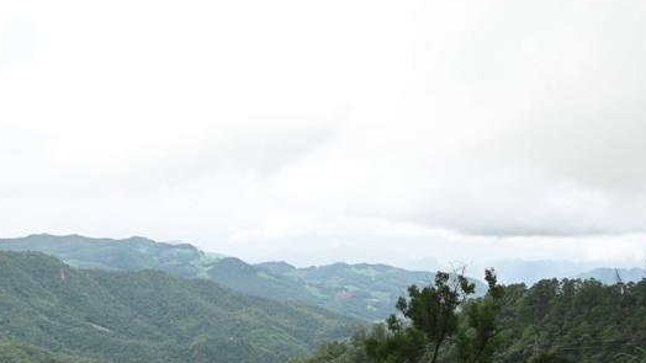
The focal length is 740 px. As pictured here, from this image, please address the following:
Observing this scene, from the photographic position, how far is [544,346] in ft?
148

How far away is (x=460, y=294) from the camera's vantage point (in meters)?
17.9

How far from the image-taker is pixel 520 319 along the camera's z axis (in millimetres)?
54807

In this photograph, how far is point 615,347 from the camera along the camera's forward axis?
127 ft

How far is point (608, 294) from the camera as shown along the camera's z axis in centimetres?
5139

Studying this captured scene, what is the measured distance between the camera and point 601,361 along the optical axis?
126 ft

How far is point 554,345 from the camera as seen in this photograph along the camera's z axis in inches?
1759

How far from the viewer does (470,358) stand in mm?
17342

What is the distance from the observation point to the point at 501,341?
17.2m
